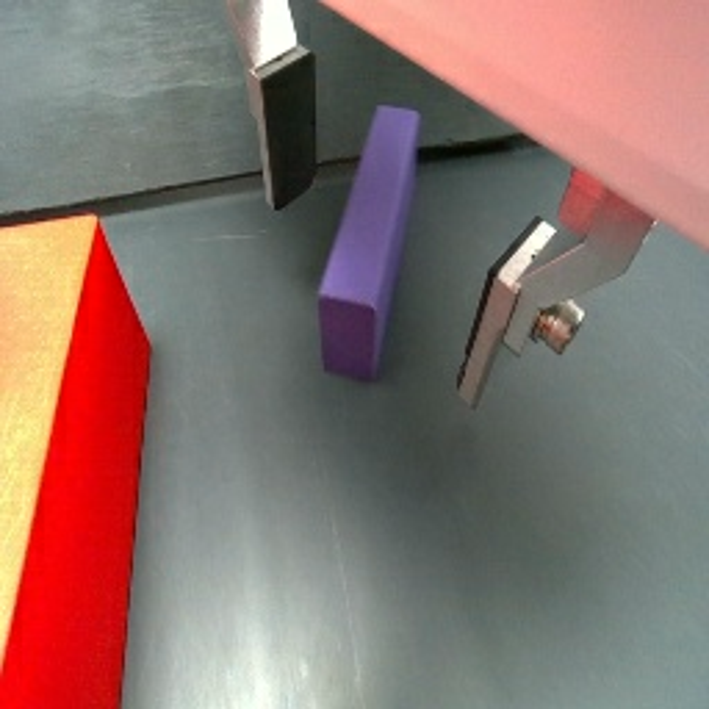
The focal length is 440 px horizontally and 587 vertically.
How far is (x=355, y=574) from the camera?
0.133m

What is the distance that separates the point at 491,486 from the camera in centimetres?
14.6

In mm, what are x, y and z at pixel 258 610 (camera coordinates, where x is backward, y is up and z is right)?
(-128, -56, -26)

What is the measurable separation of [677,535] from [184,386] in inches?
6.90

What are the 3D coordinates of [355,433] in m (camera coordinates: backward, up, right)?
(-0.157, -0.021, 0.003)

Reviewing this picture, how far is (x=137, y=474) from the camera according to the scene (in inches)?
5.82

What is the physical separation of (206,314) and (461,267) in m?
0.115

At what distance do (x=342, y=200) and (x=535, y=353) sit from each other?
111 mm

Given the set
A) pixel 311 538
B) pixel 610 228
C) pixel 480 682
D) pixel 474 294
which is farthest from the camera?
pixel 474 294

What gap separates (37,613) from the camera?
0.291 feet

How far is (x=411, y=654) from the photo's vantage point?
0.400 feet

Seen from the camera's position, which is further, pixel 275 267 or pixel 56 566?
pixel 275 267

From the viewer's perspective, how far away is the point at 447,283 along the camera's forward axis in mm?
194

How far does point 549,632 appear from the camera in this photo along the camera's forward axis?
12.4 cm

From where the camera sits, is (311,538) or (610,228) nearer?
(610,228)

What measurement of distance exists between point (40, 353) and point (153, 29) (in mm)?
154

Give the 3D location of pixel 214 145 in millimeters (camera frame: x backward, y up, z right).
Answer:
(-220, 81, -67)

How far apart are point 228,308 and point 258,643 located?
10.5 cm

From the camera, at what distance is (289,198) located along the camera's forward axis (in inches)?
6.15

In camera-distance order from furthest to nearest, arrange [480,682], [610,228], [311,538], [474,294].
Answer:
[474,294]
[311,538]
[480,682]
[610,228]

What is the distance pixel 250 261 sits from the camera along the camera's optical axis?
203 mm

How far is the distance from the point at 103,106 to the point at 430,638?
0.746 ft
